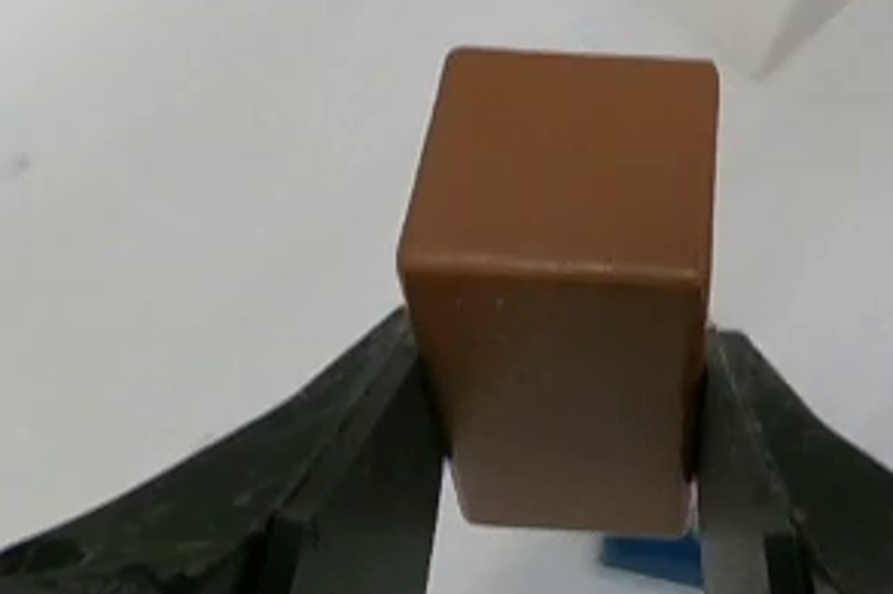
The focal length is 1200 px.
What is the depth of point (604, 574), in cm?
51.2
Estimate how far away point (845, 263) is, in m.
0.62
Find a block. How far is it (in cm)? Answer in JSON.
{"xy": [559, 217], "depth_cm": 11.4}
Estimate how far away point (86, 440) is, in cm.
49.5
